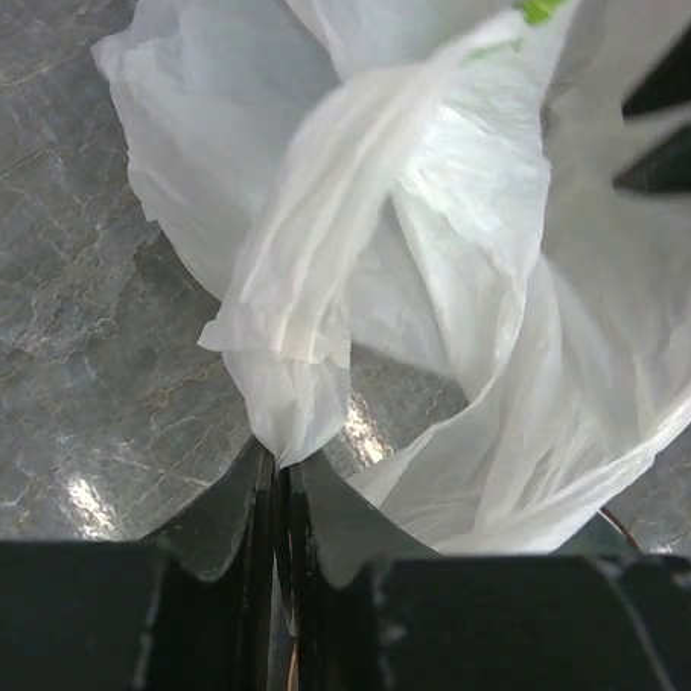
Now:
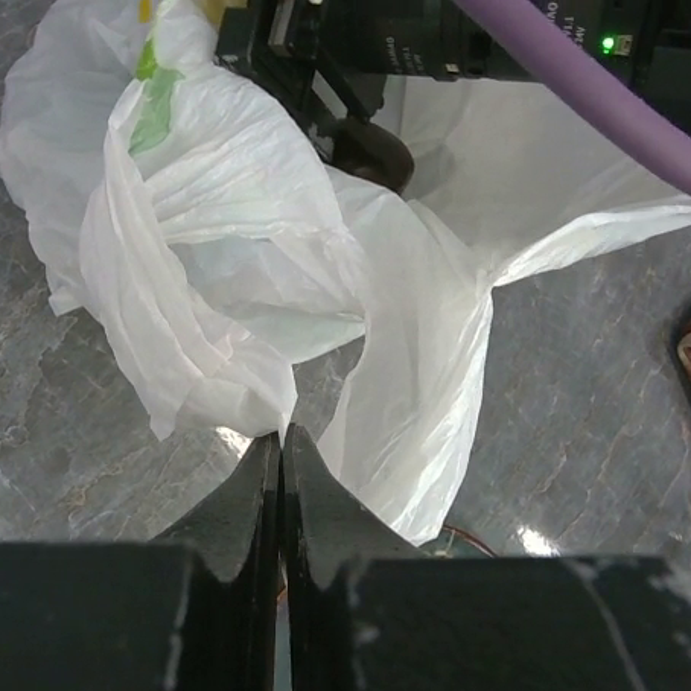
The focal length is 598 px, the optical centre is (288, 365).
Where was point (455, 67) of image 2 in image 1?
moved
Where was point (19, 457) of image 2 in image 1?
[106, 350]
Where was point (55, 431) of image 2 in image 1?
[144, 328]
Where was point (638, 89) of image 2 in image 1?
moved
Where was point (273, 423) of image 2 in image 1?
moved
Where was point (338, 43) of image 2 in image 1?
moved
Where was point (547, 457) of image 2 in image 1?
out of view
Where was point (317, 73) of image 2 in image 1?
moved
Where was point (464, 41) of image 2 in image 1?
out of view
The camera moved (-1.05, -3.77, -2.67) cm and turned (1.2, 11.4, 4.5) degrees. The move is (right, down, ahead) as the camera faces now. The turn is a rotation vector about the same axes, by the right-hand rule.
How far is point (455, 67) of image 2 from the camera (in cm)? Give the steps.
Match in image 1: it moved, so can't triangulate
Depth ≈ 21.9 cm
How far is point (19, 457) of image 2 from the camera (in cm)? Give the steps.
Match in image 1: (106, 350)
Lens distortion: small
With the camera's turn undone = (106, 350) rotated by (-1.2, -11.4, -4.5) degrees = (-34, 382)
Shift in y = 382 - 457 = -75 px
Pixels from centre = 382 - 365 = 17 px
Depth = (focal length * move down - pixels from centre * move ahead) / shift = (598 * (-3.77) - 17 * (-2.67)) / (-75) = (-2254.46 - (-45.39)) / (-75) = -2209.07 / (-75) = 29.5 cm
